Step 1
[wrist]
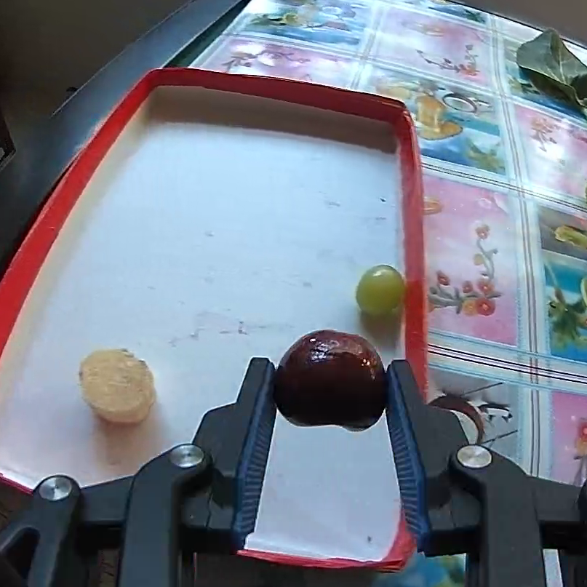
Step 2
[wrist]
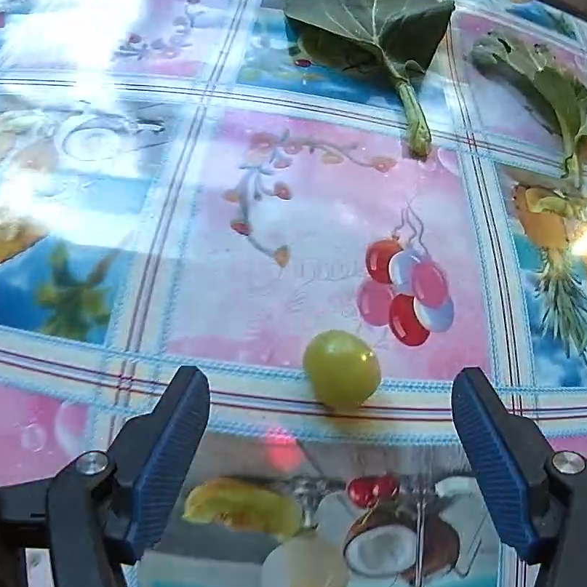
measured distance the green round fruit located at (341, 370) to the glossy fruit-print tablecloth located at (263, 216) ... 7 cm
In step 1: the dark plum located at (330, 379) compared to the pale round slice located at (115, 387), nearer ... the dark plum
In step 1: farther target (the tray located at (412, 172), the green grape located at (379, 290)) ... the tray
